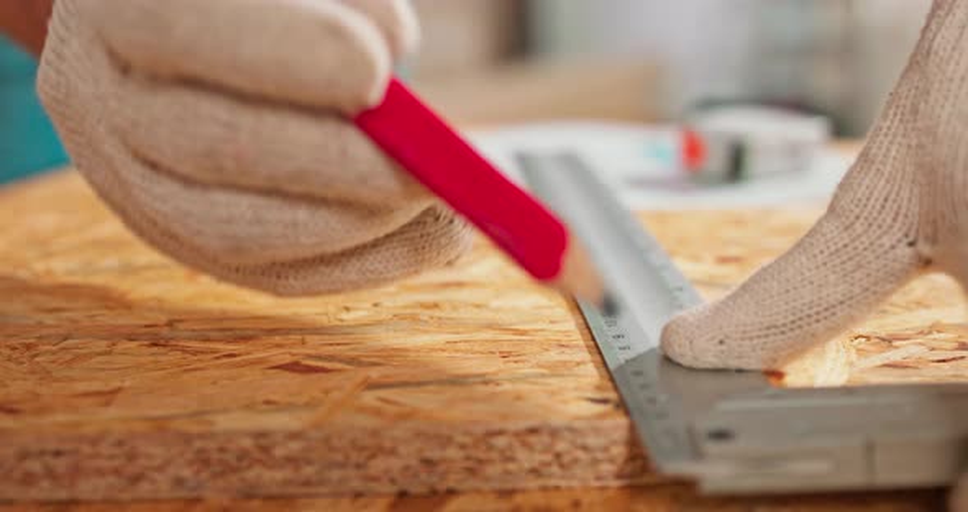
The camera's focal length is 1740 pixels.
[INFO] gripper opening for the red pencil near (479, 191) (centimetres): 1.2
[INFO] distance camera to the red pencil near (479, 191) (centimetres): 40.2
